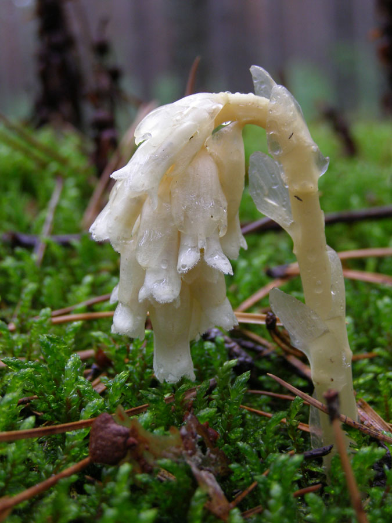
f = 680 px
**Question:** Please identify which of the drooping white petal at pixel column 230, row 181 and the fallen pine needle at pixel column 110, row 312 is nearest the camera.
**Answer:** The drooping white petal sits closer.

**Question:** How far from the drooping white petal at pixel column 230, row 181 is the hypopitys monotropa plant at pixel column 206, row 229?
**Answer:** Just about 8 mm.

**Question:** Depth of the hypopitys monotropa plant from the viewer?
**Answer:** Approximately 77 mm.

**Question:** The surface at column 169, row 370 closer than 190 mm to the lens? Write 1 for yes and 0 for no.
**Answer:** 1

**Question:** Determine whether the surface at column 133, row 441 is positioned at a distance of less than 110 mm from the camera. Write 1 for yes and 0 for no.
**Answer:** 1

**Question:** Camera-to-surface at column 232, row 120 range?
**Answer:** About 81 mm.

